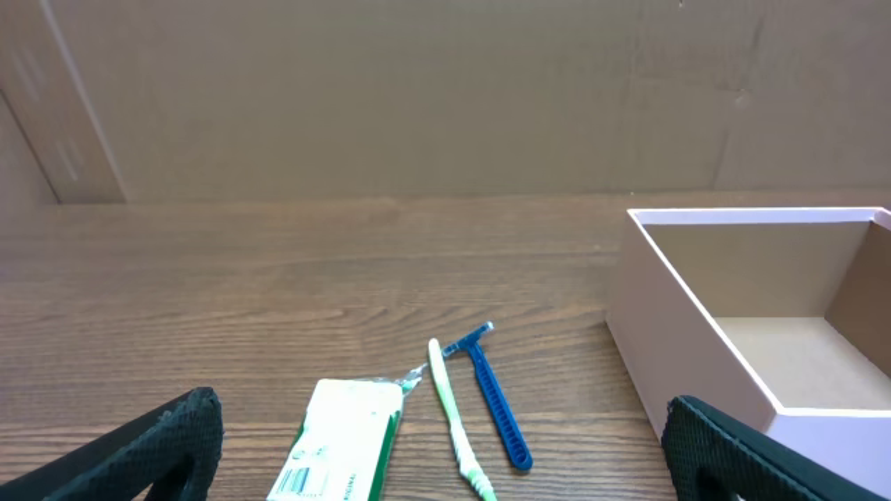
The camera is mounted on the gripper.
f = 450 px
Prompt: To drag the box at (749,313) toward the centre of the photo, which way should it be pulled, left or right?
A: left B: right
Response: A

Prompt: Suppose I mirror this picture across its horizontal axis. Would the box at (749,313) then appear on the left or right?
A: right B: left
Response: A

